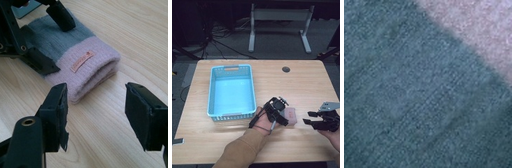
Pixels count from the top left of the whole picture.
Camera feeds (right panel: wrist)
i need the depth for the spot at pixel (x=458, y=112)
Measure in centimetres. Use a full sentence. From where the picture was taken, the spot at pixel (x=458, y=112) is about 10.1 cm away.
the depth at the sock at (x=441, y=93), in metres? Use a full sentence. The camera is separated from the sock at (x=441, y=93) by 0.100 m.
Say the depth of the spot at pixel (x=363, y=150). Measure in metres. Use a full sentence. Measured from the camera, the spot at pixel (x=363, y=150) is 0.095 m away.
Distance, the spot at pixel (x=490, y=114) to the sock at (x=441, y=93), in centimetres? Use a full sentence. A straight line from the spot at pixel (x=490, y=114) to the sock at (x=441, y=93) would be 1.8 cm long.
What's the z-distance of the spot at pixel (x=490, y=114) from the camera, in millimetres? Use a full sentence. The range from the camera to the spot at pixel (x=490, y=114) is 103 mm.
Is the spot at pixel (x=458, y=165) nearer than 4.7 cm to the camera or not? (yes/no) no
